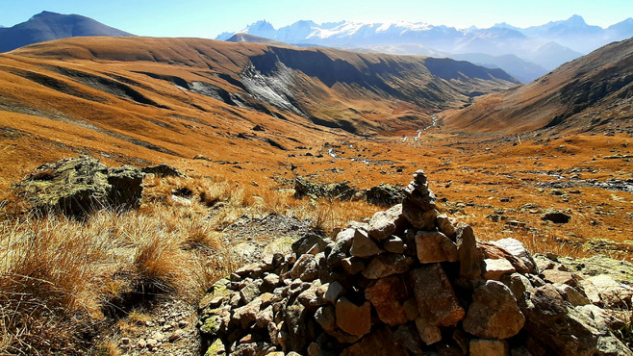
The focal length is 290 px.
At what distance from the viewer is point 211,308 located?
476cm

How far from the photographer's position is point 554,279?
3.66 meters

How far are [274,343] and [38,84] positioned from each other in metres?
80.1

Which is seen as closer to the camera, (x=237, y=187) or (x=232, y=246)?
(x=232, y=246)

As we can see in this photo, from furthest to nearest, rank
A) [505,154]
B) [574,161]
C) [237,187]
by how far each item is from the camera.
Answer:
[505,154]
[574,161]
[237,187]

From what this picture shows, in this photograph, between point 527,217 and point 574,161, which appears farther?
point 574,161

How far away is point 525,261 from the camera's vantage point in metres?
3.52

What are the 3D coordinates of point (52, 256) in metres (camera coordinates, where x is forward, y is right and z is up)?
(4.08, -3.66, -1.09)

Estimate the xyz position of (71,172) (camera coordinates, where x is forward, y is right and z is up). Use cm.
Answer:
(1064, -878, 17)

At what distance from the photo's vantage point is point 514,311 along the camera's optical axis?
8.83 ft

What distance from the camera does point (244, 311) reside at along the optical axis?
424cm

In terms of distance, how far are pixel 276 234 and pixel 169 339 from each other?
4.56 metres

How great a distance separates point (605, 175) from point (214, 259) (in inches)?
2194

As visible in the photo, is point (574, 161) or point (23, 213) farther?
point (574, 161)

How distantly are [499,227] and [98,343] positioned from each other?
19.9 meters

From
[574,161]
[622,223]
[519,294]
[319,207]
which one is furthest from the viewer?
[574,161]

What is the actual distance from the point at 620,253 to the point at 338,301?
1532cm

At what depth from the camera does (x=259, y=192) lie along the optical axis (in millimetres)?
15616

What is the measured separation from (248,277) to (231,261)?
826 mm

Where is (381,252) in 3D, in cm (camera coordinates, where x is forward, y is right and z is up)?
(330, 74, -85)

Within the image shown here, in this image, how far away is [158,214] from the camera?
29.7ft

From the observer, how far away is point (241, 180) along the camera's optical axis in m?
24.6

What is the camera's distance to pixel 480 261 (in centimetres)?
313
